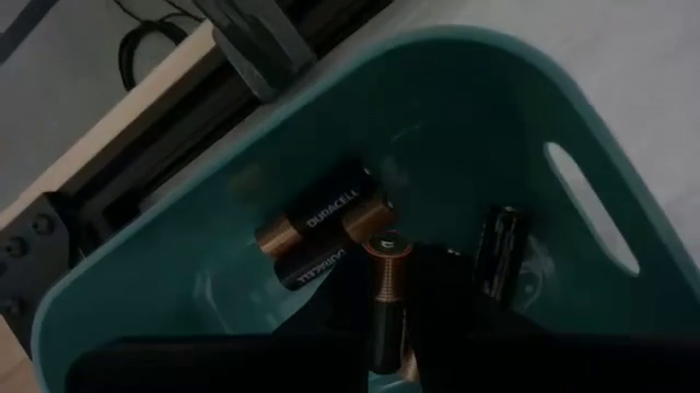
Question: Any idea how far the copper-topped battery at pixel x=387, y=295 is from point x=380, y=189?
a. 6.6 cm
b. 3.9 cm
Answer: b

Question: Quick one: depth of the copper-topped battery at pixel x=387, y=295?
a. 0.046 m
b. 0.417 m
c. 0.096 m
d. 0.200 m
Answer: c

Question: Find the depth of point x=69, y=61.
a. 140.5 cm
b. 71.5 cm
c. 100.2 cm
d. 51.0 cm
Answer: c

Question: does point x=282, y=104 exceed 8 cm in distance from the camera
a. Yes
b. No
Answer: a

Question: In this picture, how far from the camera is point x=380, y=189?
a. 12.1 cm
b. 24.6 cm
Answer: a

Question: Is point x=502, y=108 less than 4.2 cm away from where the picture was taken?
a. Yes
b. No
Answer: b

